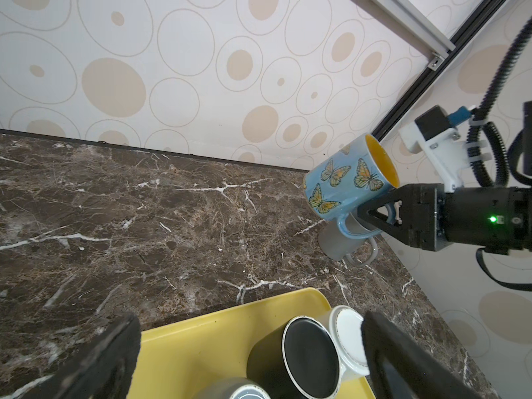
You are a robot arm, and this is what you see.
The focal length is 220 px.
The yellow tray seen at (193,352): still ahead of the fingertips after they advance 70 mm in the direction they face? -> yes
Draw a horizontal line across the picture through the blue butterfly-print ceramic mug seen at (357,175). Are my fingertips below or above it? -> below
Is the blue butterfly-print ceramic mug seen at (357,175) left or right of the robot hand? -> right
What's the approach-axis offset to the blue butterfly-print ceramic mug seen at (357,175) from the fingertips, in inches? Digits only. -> 8
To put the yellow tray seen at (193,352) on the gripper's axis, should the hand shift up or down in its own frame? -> down
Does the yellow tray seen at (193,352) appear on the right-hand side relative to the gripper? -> no
